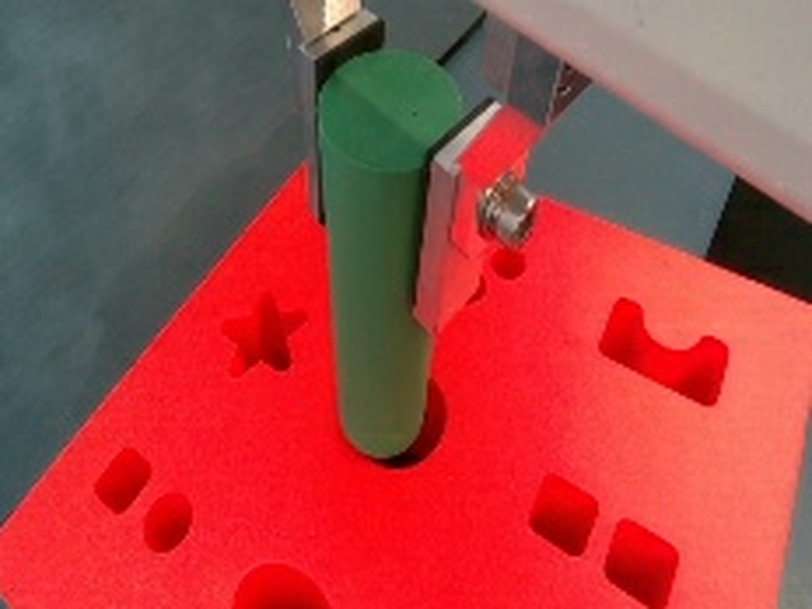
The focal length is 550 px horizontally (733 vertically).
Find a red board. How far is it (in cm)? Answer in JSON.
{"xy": [575, 589], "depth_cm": 16.6}
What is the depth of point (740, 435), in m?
0.184
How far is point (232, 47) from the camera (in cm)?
32.5
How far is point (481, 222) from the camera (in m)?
0.111
